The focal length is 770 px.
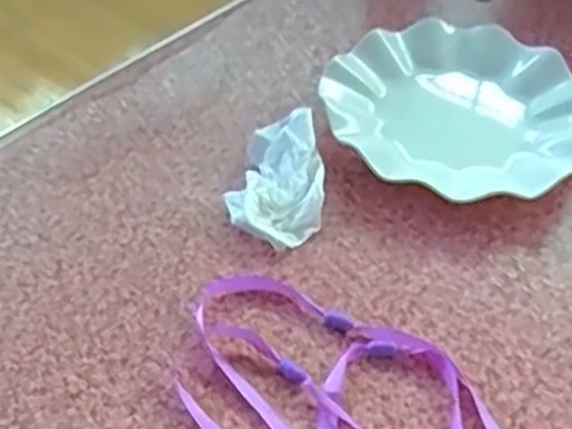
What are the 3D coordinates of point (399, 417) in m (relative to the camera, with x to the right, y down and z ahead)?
(0.058, 0.104, 0.386)

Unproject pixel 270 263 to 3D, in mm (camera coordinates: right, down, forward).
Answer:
(-9, 30, 454)

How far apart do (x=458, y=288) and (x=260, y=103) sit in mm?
202

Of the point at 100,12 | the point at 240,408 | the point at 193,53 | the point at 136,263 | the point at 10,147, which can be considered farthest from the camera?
the point at 100,12

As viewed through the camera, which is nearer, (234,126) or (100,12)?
(234,126)

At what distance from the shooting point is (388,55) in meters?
0.56

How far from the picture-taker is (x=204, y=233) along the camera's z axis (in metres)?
0.47

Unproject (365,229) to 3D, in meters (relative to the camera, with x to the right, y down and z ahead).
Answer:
(0.050, 0.010, 0.475)

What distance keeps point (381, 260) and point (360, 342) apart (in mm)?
63

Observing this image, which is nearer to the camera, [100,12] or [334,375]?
[334,375]

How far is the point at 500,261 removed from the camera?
45.8cm

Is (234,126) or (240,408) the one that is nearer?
(240,408)

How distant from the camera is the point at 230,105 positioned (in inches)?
21.72

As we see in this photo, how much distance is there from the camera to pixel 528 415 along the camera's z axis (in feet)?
1.27

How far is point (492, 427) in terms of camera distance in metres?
0.38

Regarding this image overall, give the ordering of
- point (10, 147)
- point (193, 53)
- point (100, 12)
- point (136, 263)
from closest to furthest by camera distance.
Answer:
point (136, 263)
point (10, 147)
point (193, 53)
point (100, 12)

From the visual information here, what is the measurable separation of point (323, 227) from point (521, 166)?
0.13 metres

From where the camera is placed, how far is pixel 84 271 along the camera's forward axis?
1.481ft

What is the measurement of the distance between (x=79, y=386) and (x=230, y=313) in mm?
89

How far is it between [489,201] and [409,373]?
137mm

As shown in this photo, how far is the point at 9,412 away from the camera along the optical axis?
38.8 centimetres

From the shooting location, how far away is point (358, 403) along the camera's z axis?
39.1 centimetres

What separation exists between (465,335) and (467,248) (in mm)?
63
